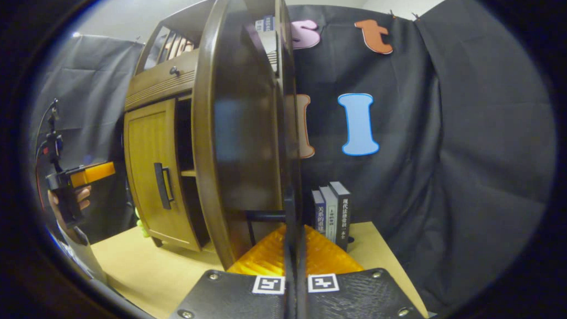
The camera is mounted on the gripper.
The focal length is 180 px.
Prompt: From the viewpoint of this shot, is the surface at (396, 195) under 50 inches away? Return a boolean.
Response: True

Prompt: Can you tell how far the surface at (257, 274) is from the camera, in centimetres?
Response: About 7.3 centimetres

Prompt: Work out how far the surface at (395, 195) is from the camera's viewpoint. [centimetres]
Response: About 68.8 centimetres

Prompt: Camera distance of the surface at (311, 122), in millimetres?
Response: About 722 millimetres

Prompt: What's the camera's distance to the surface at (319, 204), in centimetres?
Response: About 50.7 centimetres

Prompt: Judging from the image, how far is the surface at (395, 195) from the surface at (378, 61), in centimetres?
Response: About 73.3 centimetres

